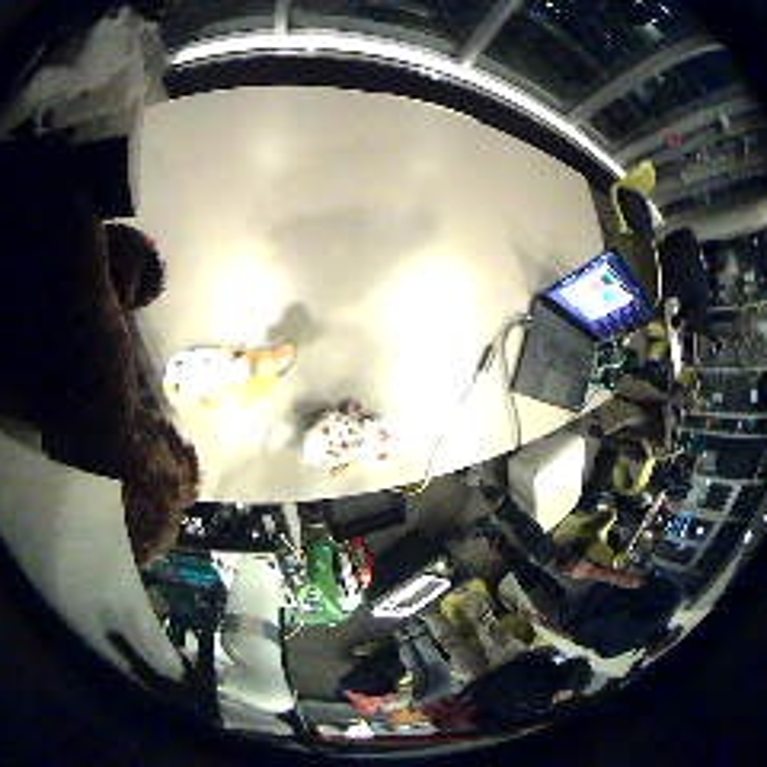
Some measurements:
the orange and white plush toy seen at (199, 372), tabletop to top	8.4 centimeters
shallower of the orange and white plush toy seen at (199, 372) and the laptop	the orange and white plush toy
